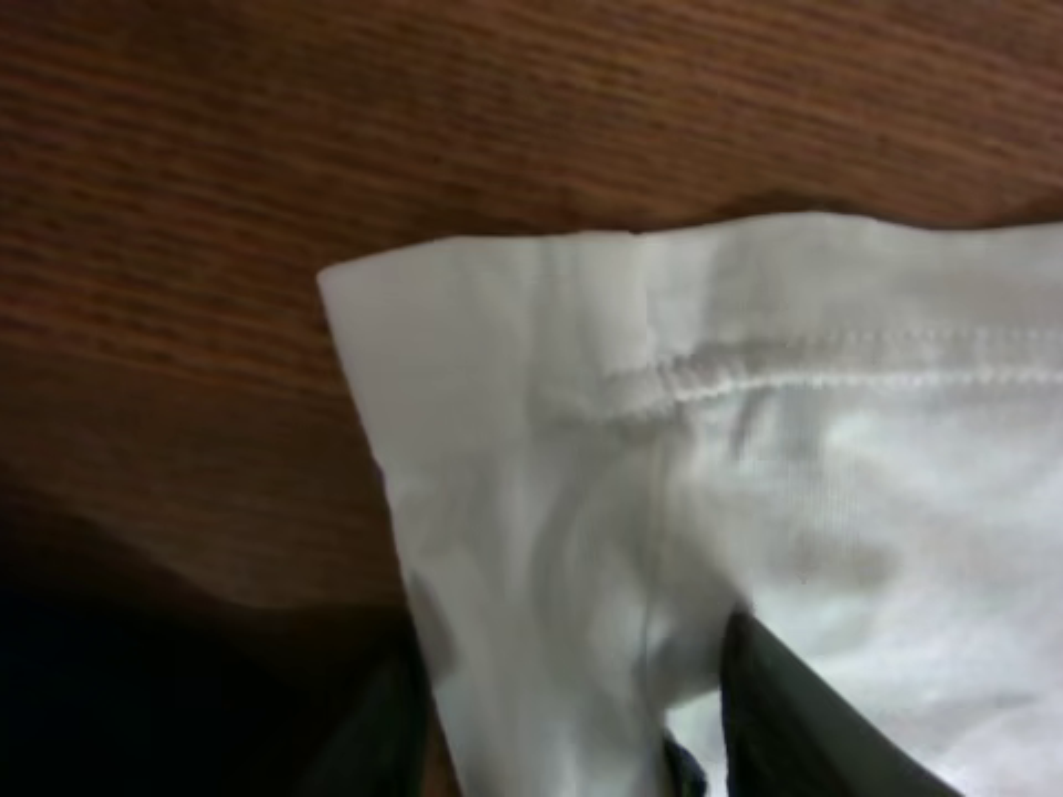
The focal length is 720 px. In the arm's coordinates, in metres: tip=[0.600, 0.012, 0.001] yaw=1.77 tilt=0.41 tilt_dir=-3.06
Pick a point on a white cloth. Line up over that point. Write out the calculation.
White cloth: pixel (902, 435)
Where the gripper would land: (569, 654)
Offset right in the picture ≈ 0.043 m
Offset up in the picture ≈ 0.029 m
Picture right, in the arm's axes = (cos(yaw), sin(yaw)) = (cos(1.77), sin(1.77)) = (-0.198, 0.980)
Picture up, in the arm's axes = (-sin(yaw), cos(yaw)) = (-0.980, -0.198)
Move = offset right · picture right + offset up · picture up = 0.043 · (-0.198, 0.980) + 0.029 · (-0.980, -0.198) = (-0.037, 0.036) m
Goal = tip + move = (0.600, 0.012) + (-0.037, 0.036) = (0.563, 0.048) m
Length of the move = √((-0.037)² + 0.036²) = 0.052 m
Already lined up (within 0.02 m)? 0.052 ≥ 0.02, so no
